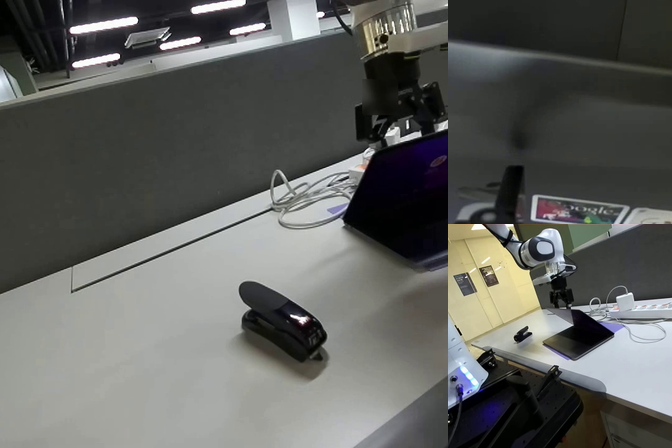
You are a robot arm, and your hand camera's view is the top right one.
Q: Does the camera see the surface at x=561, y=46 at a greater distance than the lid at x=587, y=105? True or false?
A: True.
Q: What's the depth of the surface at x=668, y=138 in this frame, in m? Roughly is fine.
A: 0.13m.
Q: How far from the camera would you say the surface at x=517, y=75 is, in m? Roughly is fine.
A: 0.11m.
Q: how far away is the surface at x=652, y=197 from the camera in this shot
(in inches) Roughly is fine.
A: 7in.
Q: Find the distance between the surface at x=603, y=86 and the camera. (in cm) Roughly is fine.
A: 11cm.
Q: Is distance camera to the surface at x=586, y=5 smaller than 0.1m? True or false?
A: False.
